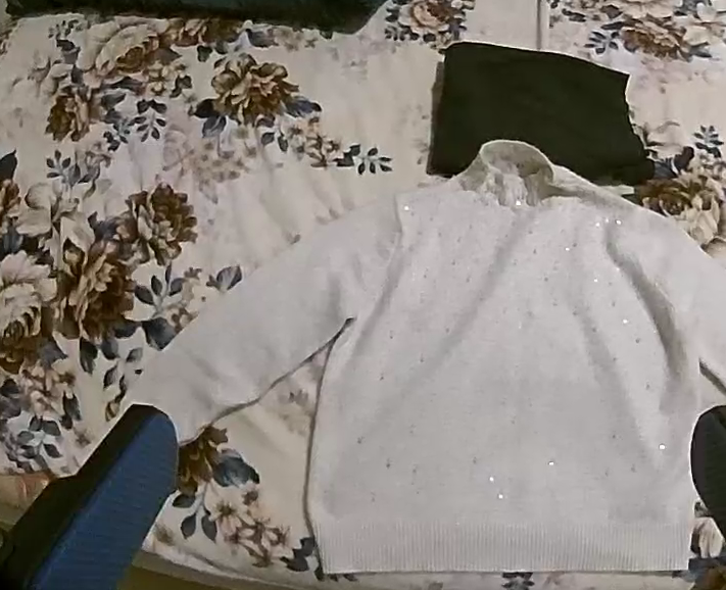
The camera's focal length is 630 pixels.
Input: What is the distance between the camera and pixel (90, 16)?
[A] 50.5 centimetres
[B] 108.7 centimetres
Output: [B] 108.7 centimetres
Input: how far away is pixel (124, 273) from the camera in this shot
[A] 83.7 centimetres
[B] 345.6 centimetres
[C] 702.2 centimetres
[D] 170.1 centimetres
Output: [A] 83.7 centimetres
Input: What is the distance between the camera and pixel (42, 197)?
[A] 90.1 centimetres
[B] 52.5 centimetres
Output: [A] 90.1 centimetres
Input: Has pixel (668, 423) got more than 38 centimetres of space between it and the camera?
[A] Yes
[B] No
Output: [A] Yes
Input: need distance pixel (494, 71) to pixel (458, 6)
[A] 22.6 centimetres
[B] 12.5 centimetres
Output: [A] 22.6 centimetres
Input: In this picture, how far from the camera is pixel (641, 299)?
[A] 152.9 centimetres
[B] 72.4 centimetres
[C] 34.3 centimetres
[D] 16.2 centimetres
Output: [B] 72.4 centimetres
